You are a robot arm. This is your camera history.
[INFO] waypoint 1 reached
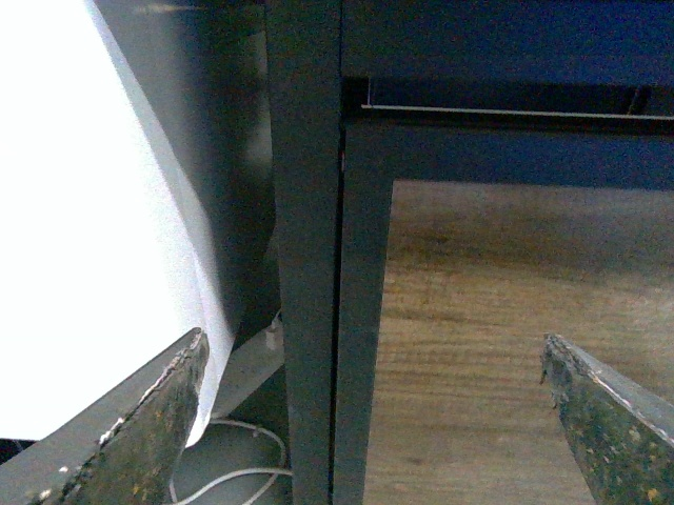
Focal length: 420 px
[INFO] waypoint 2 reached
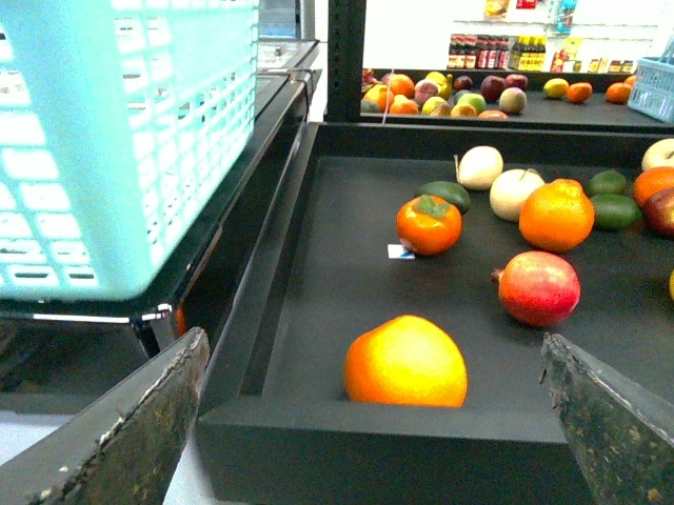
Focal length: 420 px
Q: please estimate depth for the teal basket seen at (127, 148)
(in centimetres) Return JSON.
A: {"estimate_cm": 18.6}
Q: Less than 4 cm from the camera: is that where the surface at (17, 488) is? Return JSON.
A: {"estimate": false}
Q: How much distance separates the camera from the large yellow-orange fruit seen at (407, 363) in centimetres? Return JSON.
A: {"estimate_cm": 31.1}
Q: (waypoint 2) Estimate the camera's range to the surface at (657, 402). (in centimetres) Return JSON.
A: {"estimate_cm": 7.5}
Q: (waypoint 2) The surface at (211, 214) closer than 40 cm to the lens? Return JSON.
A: {"estimate": true}
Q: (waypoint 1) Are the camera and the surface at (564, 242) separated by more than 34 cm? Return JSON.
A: {"estimate": false}
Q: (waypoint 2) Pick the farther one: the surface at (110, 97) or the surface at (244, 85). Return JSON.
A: {"estimate": "surface at (244, 85)"}
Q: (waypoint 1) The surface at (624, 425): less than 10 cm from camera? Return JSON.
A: {"estimate": true}
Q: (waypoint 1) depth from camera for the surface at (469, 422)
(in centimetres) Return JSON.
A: {"estimate_cm": 32.2}
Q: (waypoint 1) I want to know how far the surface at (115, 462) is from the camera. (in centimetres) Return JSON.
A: {"estimate_cm": 6.6}
